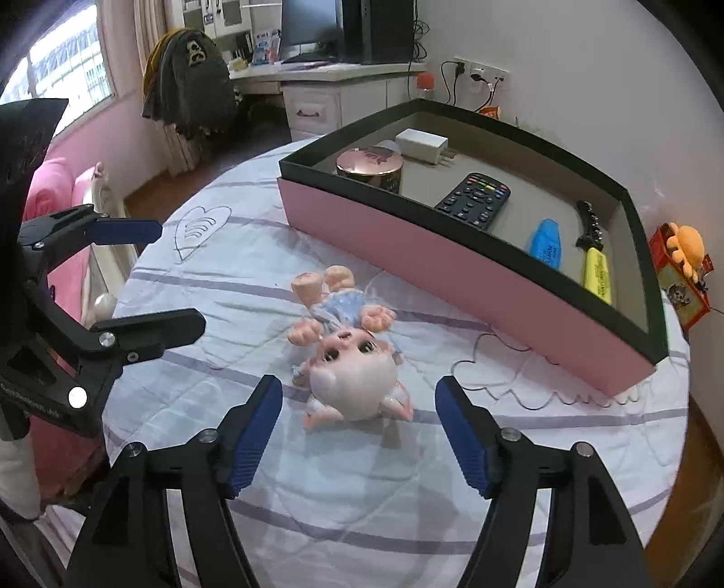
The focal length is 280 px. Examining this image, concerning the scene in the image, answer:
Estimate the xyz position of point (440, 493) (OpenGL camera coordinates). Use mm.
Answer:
(39, -87, -108)

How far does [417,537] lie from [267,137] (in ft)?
5.180

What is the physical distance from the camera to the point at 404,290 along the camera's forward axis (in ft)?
0.574

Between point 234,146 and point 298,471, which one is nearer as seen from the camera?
point 298,471

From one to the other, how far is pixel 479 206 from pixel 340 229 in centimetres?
11.3

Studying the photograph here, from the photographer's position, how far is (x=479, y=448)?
0.228 feet

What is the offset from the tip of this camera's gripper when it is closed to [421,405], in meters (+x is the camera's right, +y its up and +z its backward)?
(0.032, -0.012, -0.006)

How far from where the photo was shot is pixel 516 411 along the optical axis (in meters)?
0.127

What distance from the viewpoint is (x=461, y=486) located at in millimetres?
109

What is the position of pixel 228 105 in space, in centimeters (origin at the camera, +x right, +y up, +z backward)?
(-55.0, 87.8, -86.2)

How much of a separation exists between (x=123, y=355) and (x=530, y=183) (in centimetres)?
36.9

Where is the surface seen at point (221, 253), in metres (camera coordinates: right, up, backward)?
(-0.106, 0.044, -0.197)

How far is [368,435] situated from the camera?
12.7cm

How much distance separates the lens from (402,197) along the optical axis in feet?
0.445

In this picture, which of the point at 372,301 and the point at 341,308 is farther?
the point at 372,301

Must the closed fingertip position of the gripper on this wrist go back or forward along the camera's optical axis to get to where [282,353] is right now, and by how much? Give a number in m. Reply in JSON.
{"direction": "forward", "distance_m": 0.024}

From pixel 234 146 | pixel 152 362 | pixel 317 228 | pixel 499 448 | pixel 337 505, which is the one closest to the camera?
pixel 499 448

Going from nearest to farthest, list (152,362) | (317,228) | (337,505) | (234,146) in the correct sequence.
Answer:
1. (337,505)
2. (152,362)
3. (317,228)
4. (234,146)

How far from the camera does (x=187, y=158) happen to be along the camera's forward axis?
5.342 ft

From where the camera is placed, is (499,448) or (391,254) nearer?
(499,448)

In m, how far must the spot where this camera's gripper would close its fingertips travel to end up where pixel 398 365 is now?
0.030

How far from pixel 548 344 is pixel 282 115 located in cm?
156.0

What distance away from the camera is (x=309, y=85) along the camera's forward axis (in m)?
0.711

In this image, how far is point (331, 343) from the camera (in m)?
0.118

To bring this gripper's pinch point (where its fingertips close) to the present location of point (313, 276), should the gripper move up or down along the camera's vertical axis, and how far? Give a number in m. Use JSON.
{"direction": "up", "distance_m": 0.054}

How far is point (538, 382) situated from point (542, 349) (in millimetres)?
20

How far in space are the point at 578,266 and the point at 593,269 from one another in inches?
0.73
